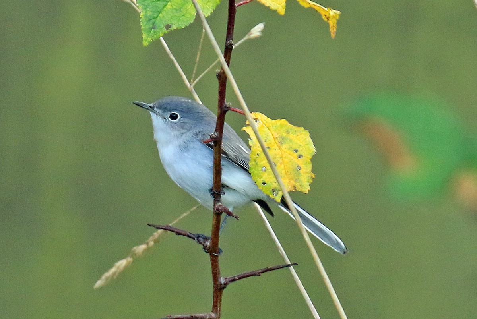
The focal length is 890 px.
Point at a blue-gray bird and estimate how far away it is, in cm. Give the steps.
Position in the image: (198, 161)
Opposite edges: (134, 102), (346, 252)
Size in pixels = sqrt((346 - 134)^2 + (252 - 102)^2) = 260 px
Actual size: about 12.5 cm
Depth = focal length * actual size / size in pixels = 890 * 12.5 / 260 = 42.8 cm
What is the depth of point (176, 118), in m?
0.458
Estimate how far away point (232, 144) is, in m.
0.428
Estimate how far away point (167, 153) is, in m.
0.432
